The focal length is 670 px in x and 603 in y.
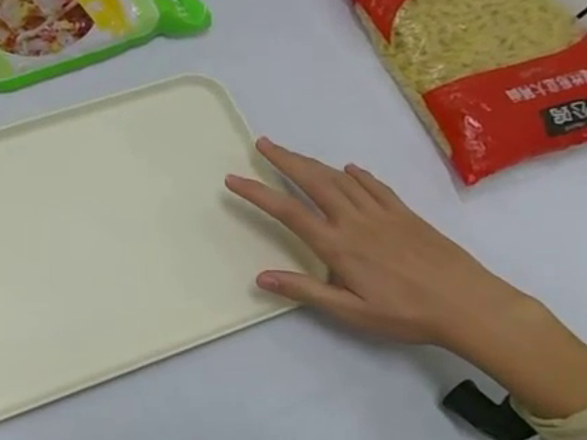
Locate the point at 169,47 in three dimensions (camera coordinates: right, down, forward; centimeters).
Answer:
(-10.0, -16.1, 54.9)

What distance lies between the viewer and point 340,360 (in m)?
0.50

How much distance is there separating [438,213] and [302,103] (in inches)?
5.43

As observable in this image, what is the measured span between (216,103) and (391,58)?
0.526 ft

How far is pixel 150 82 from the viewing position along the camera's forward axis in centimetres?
51.5

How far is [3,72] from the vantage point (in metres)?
0.47

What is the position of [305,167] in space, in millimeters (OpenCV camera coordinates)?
(8, -42, 500)

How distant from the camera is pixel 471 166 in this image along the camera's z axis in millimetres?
565

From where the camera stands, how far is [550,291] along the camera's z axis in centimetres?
56.3

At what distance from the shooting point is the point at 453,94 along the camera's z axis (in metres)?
0.57

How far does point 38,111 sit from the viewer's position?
1.581 ft

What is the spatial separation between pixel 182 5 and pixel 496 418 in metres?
0.39

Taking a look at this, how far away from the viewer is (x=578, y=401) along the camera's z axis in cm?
43.4

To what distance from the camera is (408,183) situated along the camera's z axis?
0.56 metres

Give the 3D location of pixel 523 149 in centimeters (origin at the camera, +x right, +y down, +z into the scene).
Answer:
(17.0, -6.3, 57.9)
